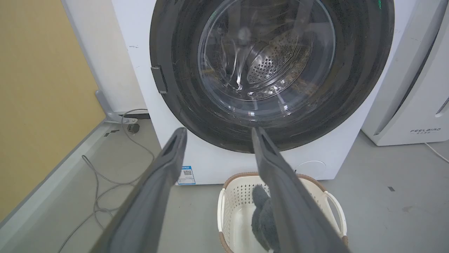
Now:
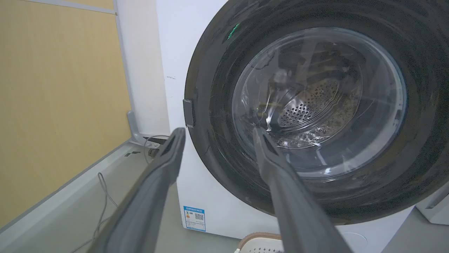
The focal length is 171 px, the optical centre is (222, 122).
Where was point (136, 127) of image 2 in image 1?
[108, 106]
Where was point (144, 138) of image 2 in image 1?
[120, 116]
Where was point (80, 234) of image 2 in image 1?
[80, 211]
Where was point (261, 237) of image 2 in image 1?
[242, 176]
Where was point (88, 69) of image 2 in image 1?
[40, 51]
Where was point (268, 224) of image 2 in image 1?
[247, 164]
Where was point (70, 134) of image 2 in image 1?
[41, 123]
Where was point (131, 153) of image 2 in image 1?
[110, 132]
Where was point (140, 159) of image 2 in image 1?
[121, 136]
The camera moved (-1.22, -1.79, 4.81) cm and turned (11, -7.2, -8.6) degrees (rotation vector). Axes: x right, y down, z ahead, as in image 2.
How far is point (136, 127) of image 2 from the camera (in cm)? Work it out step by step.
In image 1: (108, 106)
Lens distortion: small
Corrected for the turn = (108, 106) rotated by (-11, 7.2, 8.6) degrees = (138, 125)
Shift in x = 138 - 136 = 2 px, too small to triangulate
Depth ≈ 107.1 cm
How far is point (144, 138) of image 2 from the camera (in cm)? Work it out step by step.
In image 1: (120, 116)
Lens distortion: small
Corrected for the turn = (120, 116) rotated by (-11, 7.2, 8.6) degrees = (146, 135)
Shift in y = 135 - 138 = -3 px, too small to triangulate
Depth ≈ 109.0 cm
